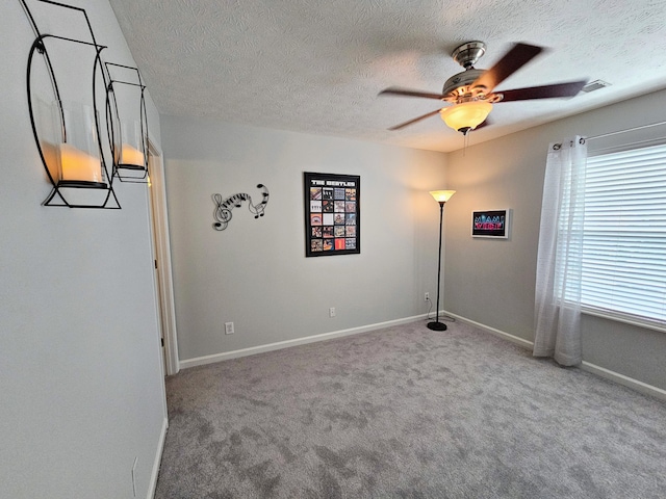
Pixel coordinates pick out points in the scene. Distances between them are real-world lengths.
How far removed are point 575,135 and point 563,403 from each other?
2.33 metres

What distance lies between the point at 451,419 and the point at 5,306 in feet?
7.65

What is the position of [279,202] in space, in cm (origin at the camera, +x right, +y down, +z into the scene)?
(-58, -51, 297)

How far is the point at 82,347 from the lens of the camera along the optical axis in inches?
31.9

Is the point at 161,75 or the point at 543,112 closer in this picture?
the point at 161,75

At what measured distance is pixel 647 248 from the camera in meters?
2.21

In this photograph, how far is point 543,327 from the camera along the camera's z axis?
109 inches

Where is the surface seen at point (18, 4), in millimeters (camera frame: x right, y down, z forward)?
(-694, -540, 606)

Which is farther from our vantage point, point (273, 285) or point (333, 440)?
point (273, 285)

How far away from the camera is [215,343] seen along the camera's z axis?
2.82 metres

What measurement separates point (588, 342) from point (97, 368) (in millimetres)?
3617

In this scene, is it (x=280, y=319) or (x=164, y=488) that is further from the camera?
(x=280, y=319)

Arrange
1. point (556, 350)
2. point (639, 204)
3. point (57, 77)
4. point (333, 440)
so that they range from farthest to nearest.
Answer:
point (556, 350), point (639, 204), point (333, 440), point (57, 77)

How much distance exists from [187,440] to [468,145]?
13.7 ft

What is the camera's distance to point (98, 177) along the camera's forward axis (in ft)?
2.31

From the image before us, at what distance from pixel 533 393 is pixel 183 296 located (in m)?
3.19

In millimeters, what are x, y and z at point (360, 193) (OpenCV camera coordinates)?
(339, -685, 3385)

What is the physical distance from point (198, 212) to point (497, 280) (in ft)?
11.4

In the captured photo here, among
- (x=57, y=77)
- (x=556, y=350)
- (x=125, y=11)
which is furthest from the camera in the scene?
(x=556, y=350)

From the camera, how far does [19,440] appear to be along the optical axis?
535mm

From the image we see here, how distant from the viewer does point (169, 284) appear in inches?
100.0

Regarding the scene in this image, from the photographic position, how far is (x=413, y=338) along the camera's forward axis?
131 inches

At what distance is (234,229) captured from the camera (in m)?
2.81
